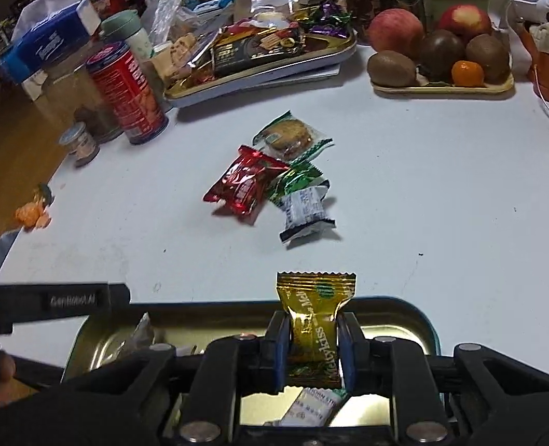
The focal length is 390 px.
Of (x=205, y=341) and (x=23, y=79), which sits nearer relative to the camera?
(x=205, y=341)

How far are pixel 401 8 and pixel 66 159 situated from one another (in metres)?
0.636

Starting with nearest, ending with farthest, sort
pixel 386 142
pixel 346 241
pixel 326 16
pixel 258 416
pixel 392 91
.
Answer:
pixel 258 416 → pixel 346 241 → pixel 386 142 → pixel 392 91 → pixel 326 16

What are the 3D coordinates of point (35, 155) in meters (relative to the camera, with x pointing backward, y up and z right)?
(-1.670, 0.338, -1.216)

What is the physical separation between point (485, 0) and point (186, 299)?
56.4cm

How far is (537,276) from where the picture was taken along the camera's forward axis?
0.813 feet

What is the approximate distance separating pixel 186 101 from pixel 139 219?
0.200 metres

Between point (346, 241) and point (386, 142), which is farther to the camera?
point (386, 142)

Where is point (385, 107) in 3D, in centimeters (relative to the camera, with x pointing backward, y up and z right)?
(-44.4, 14.1, 13.3)

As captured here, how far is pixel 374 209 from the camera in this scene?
346 mm

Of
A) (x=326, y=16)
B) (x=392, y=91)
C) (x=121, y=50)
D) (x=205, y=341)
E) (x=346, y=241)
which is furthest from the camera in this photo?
(x=326, y=16)

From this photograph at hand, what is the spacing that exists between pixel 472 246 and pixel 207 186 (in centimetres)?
29.6

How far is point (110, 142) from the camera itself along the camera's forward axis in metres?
0.631

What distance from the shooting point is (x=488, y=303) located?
0.252 m

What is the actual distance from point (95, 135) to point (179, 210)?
1.051 feet

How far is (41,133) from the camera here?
185.5 centimetres

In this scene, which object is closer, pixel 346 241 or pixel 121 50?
pixel 346 241

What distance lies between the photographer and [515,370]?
0.069 meters

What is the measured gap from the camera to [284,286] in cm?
14.0

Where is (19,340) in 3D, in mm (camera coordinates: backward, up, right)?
(-392, -143, -323)

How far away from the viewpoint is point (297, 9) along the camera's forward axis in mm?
548

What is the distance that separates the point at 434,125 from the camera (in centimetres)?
39.7

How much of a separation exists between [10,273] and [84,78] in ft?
1.084
